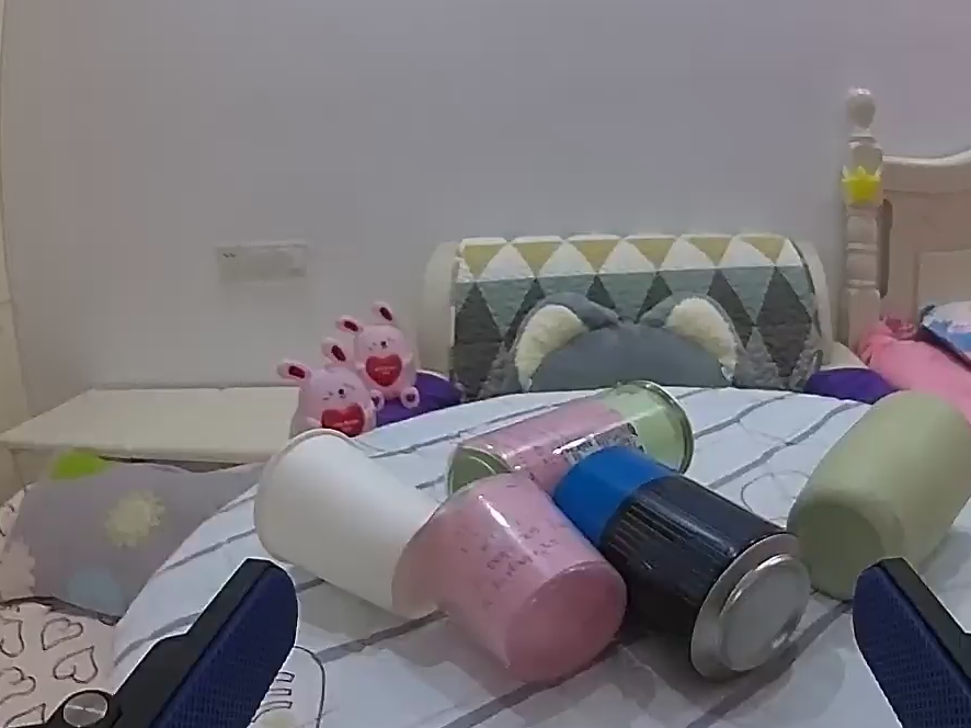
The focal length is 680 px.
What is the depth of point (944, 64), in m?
1.19
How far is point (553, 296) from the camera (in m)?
1.18
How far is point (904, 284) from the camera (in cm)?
129.9
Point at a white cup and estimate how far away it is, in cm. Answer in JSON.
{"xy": [332, 511], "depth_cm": 27.4}
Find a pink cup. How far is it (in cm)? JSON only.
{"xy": [497, 556], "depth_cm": 24.0}
